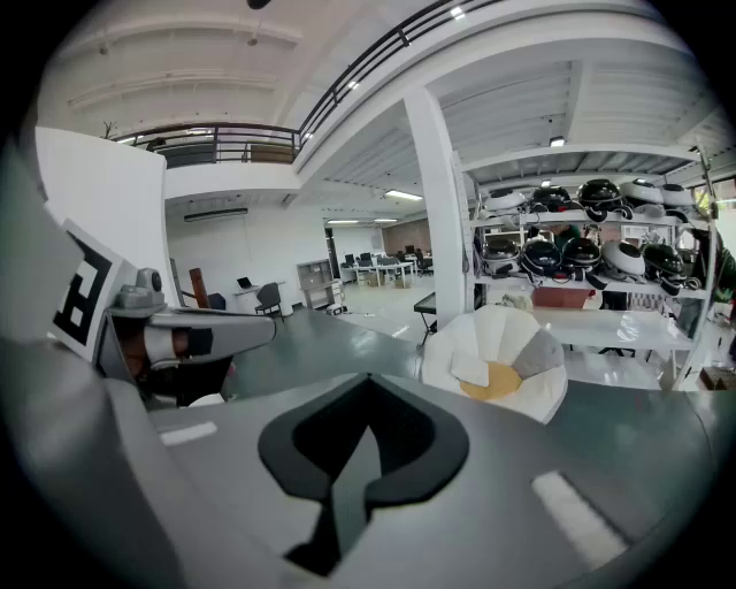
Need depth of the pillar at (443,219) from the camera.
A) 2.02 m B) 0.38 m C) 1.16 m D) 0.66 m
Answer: C
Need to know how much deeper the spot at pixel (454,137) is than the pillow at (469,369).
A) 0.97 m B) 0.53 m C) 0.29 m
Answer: A
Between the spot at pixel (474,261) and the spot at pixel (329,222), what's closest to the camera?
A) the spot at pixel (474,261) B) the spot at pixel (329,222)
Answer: A
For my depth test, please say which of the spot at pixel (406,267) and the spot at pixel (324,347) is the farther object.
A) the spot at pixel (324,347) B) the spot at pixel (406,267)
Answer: B
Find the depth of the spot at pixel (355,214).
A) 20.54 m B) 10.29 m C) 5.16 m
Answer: C
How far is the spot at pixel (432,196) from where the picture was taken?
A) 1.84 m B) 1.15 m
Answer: B
